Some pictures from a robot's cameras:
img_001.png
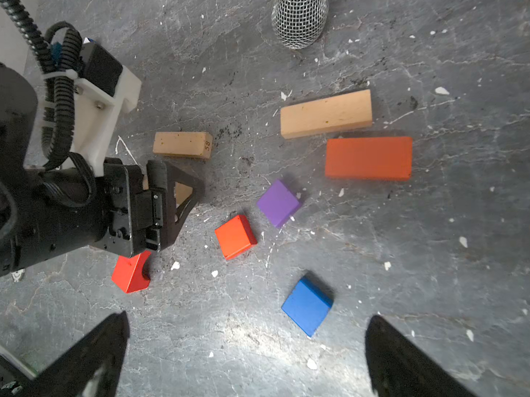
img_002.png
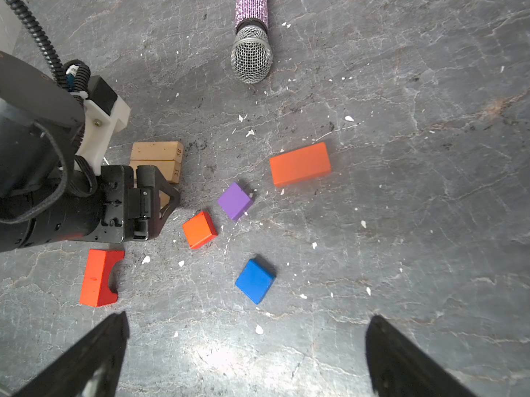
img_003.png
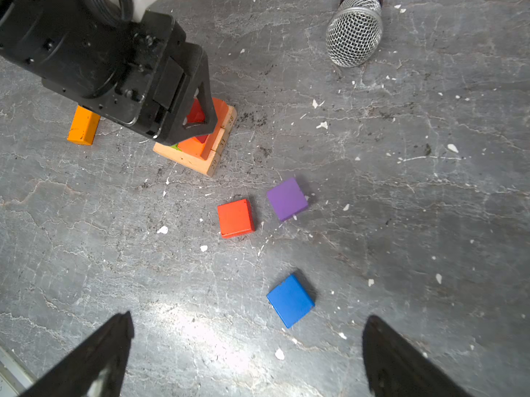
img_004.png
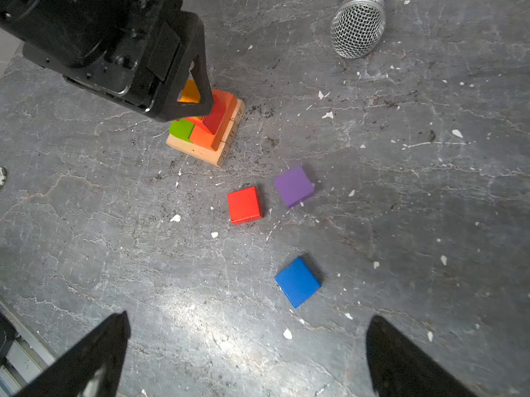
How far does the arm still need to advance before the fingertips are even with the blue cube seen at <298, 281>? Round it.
~9 centimetres.
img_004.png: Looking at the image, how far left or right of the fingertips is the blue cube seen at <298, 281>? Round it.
5 centimetres right.
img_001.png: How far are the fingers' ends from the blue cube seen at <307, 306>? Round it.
~12 centimetres.
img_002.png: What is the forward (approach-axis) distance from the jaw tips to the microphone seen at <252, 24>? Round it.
~27 centimetres.
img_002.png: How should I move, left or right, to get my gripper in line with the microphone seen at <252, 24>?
Right.
